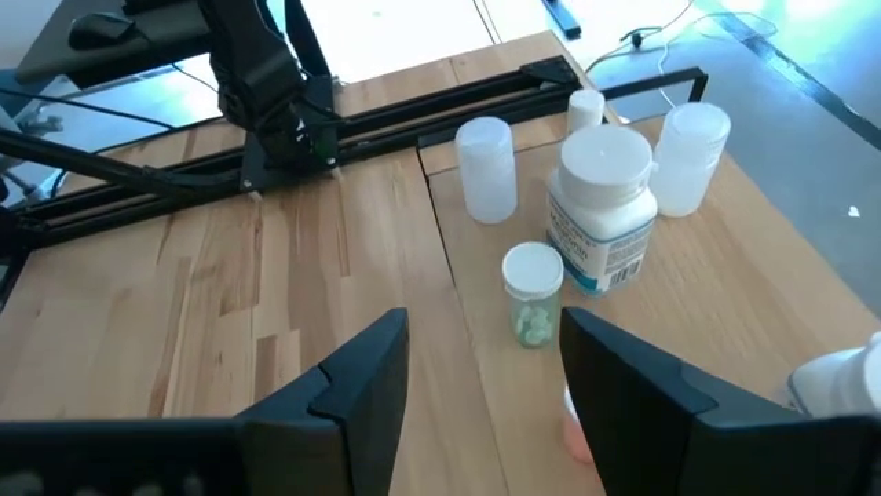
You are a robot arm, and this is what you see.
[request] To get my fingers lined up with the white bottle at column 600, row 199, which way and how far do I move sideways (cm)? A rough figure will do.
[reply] 6 cm right
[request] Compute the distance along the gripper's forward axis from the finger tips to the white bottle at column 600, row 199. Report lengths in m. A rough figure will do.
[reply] 0.10 m
